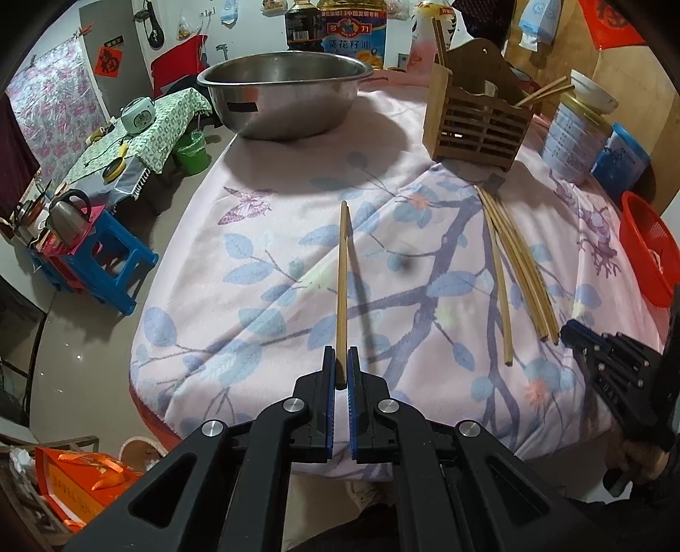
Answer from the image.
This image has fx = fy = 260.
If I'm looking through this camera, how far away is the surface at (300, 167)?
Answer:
30.9 cm
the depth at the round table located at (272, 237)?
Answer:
25.2 cm
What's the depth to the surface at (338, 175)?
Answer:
30.1 cm
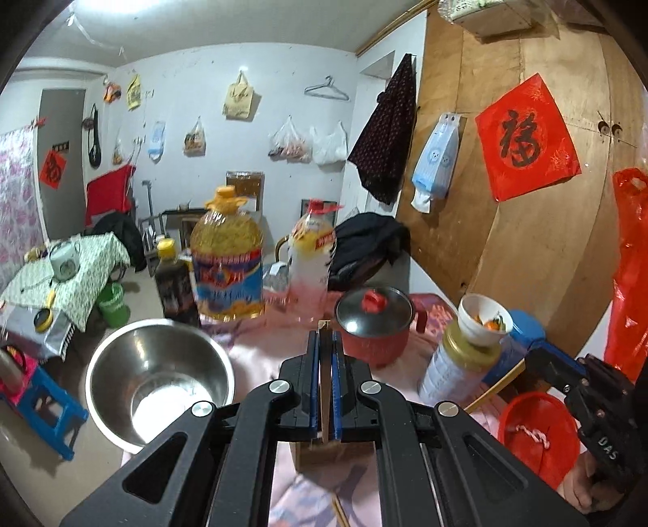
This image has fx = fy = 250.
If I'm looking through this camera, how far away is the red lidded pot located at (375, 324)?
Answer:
47.6 cm
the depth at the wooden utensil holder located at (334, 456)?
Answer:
31.2 cm
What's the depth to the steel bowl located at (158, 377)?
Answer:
39.7 cm
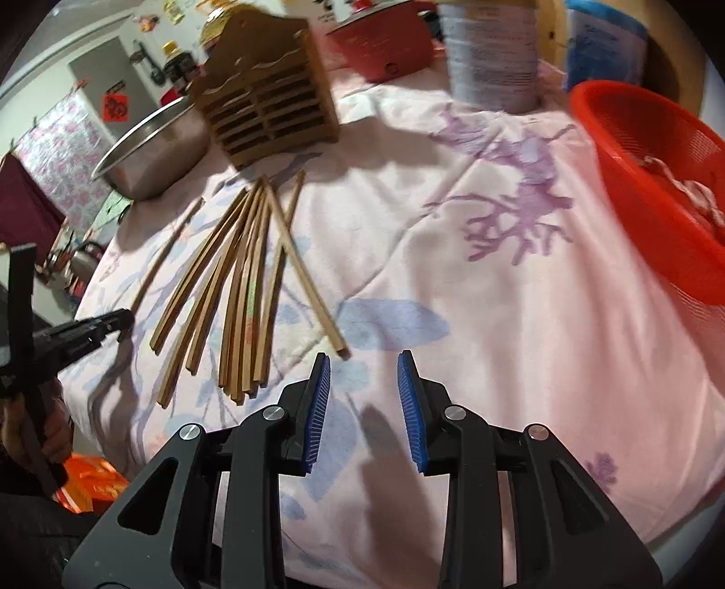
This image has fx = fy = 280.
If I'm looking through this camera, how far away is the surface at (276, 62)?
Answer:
20.1 cm
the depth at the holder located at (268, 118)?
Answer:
25.6 cm
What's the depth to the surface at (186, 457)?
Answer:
5.0 cm
